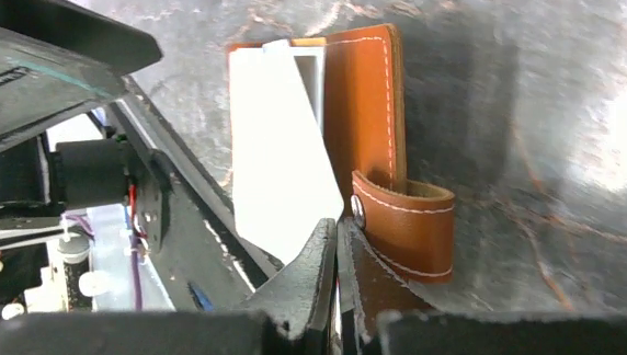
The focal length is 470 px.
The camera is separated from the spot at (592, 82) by 10 cm.
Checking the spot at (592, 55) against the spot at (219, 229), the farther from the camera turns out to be the spot at (219, 229).
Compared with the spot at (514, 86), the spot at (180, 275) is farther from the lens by 26 cm.
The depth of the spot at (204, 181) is 34 cm.
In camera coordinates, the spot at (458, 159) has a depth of 14 cm.
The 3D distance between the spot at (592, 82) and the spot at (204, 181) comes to 28 cm.
